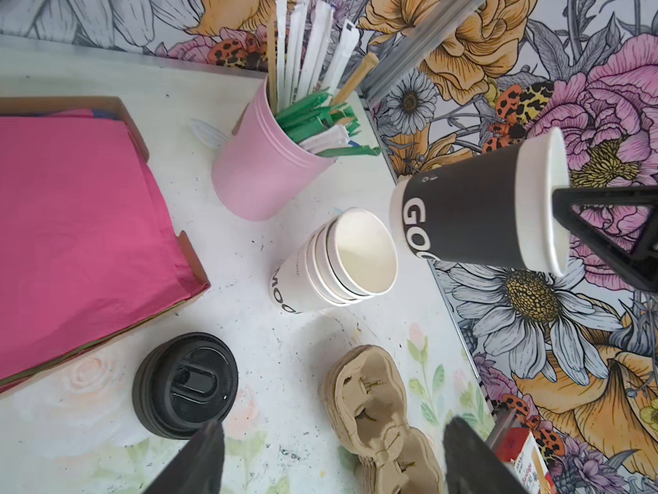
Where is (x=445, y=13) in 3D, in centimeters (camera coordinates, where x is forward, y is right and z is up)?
(62.0, 22.0, 40.9)

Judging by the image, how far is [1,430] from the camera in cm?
26.1

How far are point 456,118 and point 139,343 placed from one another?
2.148 feet

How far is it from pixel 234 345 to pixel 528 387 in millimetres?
616

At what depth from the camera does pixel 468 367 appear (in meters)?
0.647

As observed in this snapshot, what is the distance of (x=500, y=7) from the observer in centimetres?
57.9

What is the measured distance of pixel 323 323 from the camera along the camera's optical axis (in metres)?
0.476

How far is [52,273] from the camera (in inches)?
10.95

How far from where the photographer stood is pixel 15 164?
28.6cm

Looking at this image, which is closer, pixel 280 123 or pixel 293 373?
pixel 280 123

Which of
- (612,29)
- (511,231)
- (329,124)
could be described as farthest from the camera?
(612,29)

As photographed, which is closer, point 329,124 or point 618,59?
point 329,124

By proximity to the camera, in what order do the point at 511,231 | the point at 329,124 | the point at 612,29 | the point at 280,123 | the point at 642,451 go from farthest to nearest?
1. the point at 642,451
2. the point at 612,29
3. the point at 280,123
4. the point at 329,124
5. the point at 511,231

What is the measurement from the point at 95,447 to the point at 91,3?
431 mm

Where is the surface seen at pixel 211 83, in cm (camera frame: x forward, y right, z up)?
(49.8, -17.3, 22.6)

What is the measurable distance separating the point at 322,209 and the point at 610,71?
481 mm

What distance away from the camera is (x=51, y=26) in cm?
38.3

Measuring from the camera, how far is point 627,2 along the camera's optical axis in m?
0.466

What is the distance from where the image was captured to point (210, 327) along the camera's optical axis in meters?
0.381

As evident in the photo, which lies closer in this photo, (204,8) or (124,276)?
(124,276)

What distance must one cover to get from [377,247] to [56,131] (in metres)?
0.320

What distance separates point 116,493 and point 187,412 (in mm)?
83

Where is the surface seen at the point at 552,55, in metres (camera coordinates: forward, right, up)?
(0.540, 0.370, 0.295)
